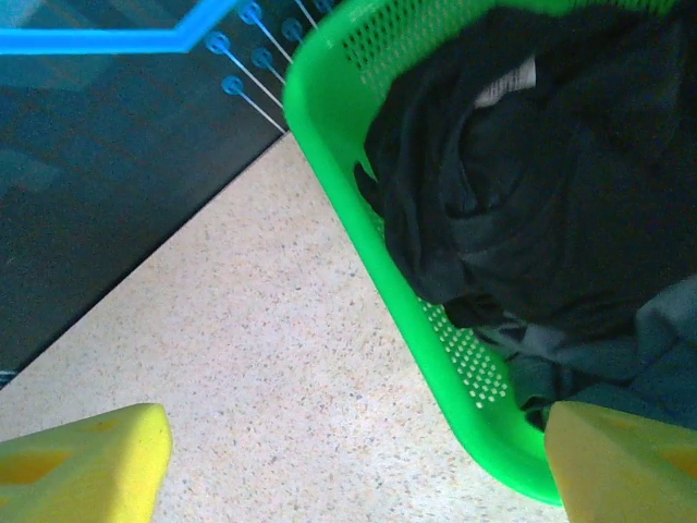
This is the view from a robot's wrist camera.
Roughly where is the label relative to the camera, in cm? Use x right, y down, z forward for the axes and give x, y, z.
=> (9.0, -10.4, 24.4)
